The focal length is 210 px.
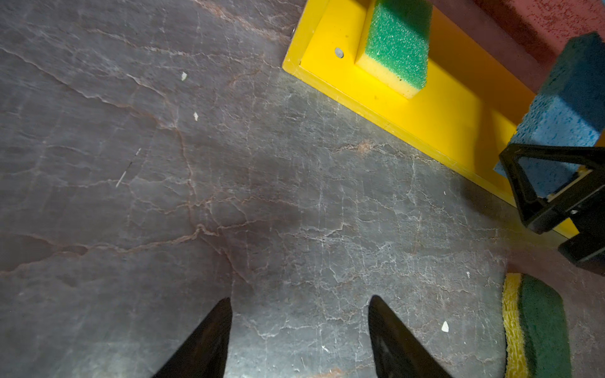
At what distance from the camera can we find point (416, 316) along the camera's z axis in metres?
0.183

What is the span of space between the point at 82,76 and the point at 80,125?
0.098 ft

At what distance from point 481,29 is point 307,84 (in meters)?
0.364

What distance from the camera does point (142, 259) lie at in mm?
121

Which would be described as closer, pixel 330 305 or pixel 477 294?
pixel 330 305

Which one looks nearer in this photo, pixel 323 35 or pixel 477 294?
pixel 323 35

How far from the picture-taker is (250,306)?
13.7 cm

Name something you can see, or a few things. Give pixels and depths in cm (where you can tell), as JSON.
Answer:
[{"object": "light blue sponge", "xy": [569, 108]}, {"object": "green-topped sponge", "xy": [398, 42], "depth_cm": 19.9}]

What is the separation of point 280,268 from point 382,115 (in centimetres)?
15.8

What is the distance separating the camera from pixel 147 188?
0.424 feet

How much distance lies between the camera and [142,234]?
0.406ft

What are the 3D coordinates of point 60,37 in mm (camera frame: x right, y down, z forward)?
(-145, -84, 128)

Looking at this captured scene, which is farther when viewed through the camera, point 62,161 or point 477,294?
point 477,294

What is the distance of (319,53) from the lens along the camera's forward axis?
0.188 m

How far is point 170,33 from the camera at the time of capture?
15.4cm

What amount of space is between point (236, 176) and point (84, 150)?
8.4 centimetres

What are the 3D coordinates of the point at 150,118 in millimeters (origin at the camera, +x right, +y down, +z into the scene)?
(-97, -41, 138)

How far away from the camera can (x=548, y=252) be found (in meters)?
0.285
